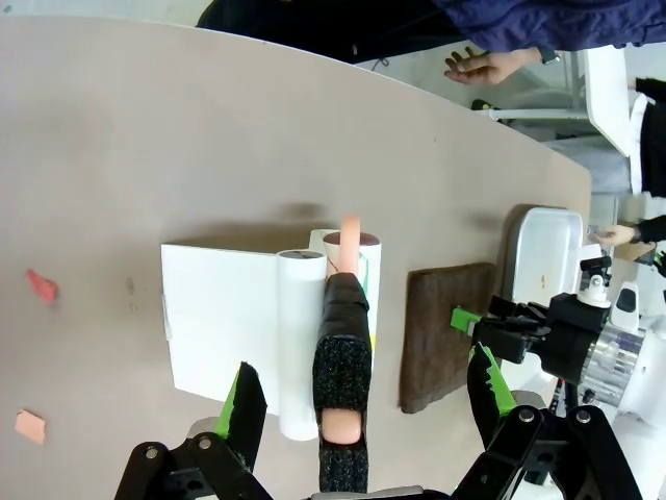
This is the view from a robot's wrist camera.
Camera-to-pixel 136,293 range? Answer in inches.

approx. 8.6 inches

Find the real distance, not the image one, between pixel 136,293 and pixel 136,310. Answer in inches.

approx. 0.5 inches

How much distance separates the camera from pixel 460,210? Answer in inches.

approx. 16.3 inches

What is the depth value of pixel 136,310? Answer in inches.

approx. 8.7 inches

Estimate depth: pixel 602,355. Answer in inches.

approx. 11.3 inches

Estimate depth: pixel 549,352. Answer in inches.

approx. 13.0 inches

What's the straight distance from pixel 549,352 over to pixel 460,210? Answer in inches.

approx. 7.3 inches

Where along the depth axis is pixel 85,147, counting from the camera? Answer in inches.

approx. 7.2 inches

